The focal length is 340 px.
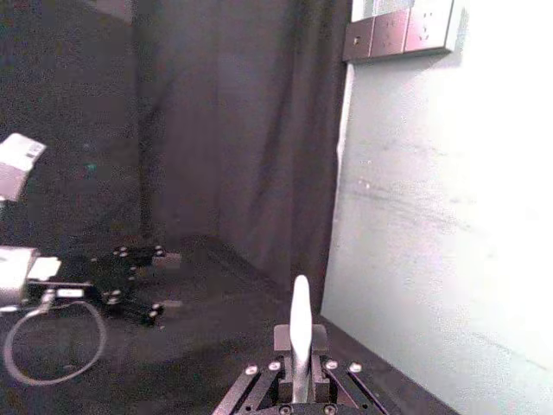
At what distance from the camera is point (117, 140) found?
0.736 metres

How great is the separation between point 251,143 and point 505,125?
535 mm

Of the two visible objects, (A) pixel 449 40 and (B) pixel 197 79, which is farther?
(B) pixel 197 79

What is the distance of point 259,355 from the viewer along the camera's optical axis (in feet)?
1.478

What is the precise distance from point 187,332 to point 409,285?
505mm

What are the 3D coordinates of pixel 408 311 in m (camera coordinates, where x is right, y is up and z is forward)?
(0.299, -0.234, 0.766)

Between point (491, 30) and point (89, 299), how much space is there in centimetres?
75.1

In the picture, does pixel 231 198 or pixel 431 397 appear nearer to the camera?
pixel 431 397

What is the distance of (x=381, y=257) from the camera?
32.07 inches

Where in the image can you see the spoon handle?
(301, 321)

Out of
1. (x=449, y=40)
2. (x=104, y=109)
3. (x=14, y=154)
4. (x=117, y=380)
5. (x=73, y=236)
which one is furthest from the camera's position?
(x=73, y=236)

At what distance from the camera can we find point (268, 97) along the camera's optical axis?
0.832 meters

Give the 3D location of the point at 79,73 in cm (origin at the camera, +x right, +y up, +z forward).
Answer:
(-39.0, 26.8, 66.8)

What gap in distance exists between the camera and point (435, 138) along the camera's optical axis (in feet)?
2.266

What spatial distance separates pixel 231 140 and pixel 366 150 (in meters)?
0.334

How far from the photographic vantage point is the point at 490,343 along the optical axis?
63.3 cm

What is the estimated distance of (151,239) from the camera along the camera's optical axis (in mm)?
830

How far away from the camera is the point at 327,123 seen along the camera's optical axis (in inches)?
33.83
